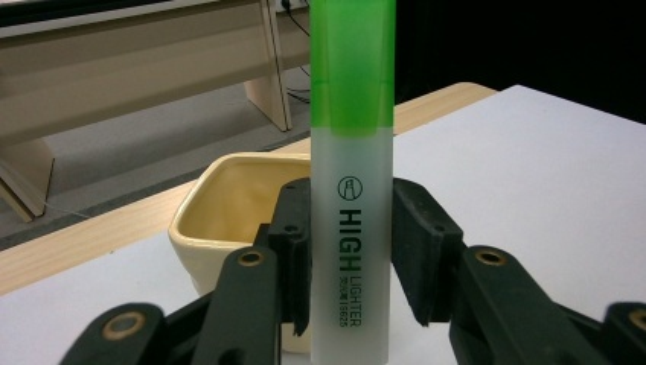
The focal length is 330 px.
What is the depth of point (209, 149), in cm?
182.3
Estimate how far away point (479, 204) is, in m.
0.341
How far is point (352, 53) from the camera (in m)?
0.082
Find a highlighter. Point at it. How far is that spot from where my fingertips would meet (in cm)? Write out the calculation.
Where the fingertips would meet: at (351, 204), depth ≈ 11.4 cm
Highlighter: at (351, 23), depth ≈ 8.1 cm
Forward = object depth - fingertip depth = 8.1 - 11.4 = -3.3 cm
Right of the fingertips ≈ -0.3 cm
Down from the fingertips ≈ -4.7 cm
Total distance = sqrt(forward^2 + right^2 + down^2) = sqrt((-3.3)^2 + (-0.3)^2 + (-4.7)^2) = 5.8 cm
